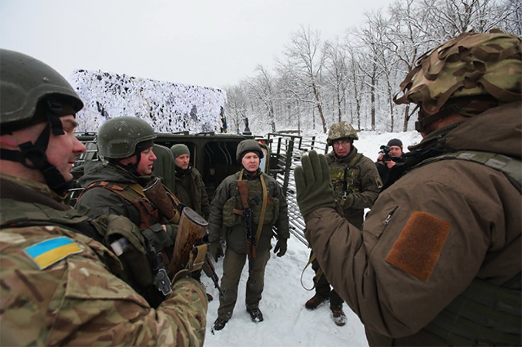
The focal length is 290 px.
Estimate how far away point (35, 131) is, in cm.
120.0
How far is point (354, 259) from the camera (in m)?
1.291
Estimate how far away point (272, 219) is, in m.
3.026
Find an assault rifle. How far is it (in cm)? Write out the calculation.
Location: (185, 229)
Edge pixels: (156, 177), (215, 282)
Apparent span = sqrt((215 - 156)^2 + (282 - 177)^2) = 120 px
Actual span: about 68.6 cm
Distance from the camera = focal length * actual span / apparent span = 290 * 68.6 / 120 = 165.8 cm
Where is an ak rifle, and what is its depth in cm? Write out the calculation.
Location: (248, 222)
Edge pixels: (242, 180), (251, 271)
Apparent span = sqrt((251 - 242)^2 + (271 - 180)^2) = 91 px
Actual span: about 94.1 cm
Distance from the camera = focal length * actual span / apparent span = 290 * 94.1 / 91 = 299.9 cm
